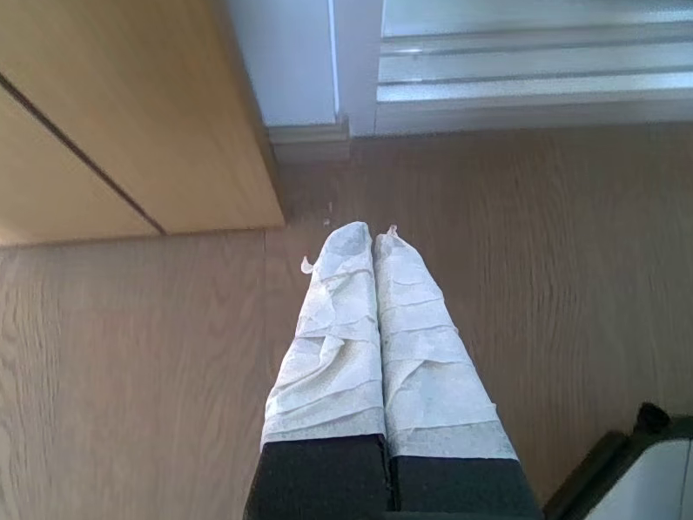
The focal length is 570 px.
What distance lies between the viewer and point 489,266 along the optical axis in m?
0.755

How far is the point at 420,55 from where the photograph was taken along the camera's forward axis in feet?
2.441

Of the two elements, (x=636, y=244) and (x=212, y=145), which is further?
(x=636, y=244)

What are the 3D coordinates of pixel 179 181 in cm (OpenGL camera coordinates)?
(-17.2, 8.0, -57.6)

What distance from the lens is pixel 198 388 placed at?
2.298 ft

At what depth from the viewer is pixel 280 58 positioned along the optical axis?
58.6 cm

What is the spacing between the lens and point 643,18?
2.489ft

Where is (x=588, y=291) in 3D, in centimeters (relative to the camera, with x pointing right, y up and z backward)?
(31.0, -4.1, -74.9)

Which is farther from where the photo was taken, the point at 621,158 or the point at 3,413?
the point at 621,158

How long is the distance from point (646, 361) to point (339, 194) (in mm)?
442

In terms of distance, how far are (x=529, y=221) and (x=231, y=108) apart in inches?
18.43

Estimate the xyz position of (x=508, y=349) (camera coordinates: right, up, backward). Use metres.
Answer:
(0.203, -0.113, -0.728)

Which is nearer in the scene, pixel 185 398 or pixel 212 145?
pixel 212 145

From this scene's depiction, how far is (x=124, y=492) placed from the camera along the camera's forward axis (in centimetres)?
66.6

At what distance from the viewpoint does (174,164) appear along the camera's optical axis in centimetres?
53.4

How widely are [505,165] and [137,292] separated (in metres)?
0.521

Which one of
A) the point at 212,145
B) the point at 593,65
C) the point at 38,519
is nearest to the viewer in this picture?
the point at 212,145

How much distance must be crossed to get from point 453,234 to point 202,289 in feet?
1.110

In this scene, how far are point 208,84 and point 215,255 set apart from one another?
362mm

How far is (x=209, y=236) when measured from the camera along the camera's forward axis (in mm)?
753

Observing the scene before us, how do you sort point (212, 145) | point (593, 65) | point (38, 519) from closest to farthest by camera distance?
point (212, 145)
point (38, 519)
point (593, 65)

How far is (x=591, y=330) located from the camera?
2.414 feet

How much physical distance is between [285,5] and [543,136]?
0.439m
